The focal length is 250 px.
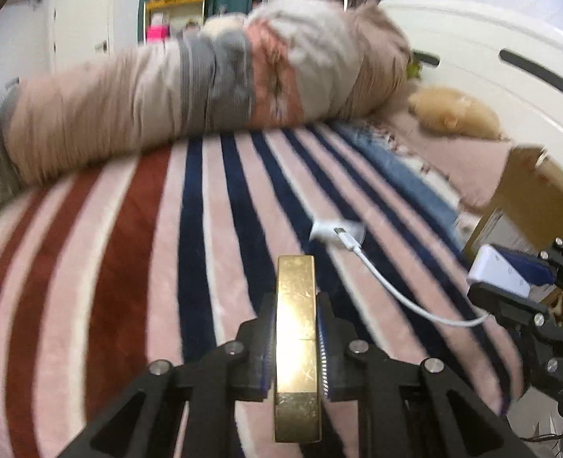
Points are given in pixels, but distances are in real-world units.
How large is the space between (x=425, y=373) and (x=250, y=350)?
0.201 ft

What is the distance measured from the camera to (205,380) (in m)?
0.063

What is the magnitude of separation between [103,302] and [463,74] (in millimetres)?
1186

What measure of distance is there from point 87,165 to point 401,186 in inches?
25.46

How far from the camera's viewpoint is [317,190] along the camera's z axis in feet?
1.234

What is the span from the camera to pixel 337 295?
0.775ft

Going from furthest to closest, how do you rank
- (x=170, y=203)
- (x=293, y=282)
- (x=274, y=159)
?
(x=274, y=159) > (x=170, y=203) > (x=293, y=282)

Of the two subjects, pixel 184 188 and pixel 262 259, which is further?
pixel 184 188

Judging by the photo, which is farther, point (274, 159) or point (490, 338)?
point (274, 159)

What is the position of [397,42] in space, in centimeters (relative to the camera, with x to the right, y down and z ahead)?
(32.6, -55.0, 51.5)

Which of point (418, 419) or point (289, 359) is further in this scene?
point (289, 359)

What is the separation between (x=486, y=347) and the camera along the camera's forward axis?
177mm

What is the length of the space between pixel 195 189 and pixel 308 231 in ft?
0.617

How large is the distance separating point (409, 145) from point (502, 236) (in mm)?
383

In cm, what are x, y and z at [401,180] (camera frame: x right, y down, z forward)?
(22.2, -9.2, 42.0)

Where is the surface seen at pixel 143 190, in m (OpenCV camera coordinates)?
(-0.227, -0.064, 0.359)

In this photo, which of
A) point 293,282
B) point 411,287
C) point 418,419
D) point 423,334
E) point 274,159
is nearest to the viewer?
point 418,419

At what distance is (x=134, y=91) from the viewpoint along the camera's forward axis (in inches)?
14.16

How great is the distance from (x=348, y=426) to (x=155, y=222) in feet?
1.030

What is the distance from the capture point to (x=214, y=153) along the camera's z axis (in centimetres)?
45.7

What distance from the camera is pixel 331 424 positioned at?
143 millimetres

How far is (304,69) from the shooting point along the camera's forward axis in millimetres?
445

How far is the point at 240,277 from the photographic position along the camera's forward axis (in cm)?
24.7
